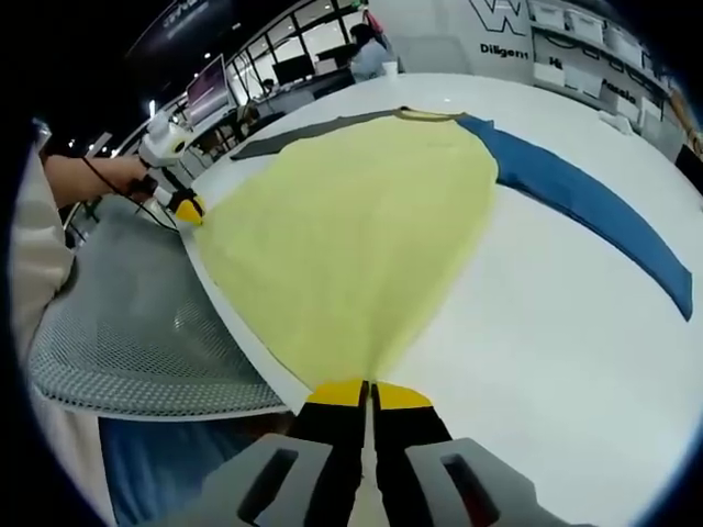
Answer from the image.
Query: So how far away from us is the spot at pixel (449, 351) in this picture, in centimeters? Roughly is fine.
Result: 12 cm.
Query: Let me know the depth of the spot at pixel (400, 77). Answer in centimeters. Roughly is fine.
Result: 74 cm.
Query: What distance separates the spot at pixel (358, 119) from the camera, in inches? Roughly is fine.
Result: 15 in.
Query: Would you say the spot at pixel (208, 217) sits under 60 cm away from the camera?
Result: Yes.
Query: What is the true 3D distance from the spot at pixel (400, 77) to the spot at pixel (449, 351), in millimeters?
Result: 1109 mm.
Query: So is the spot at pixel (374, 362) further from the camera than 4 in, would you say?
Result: Yes.
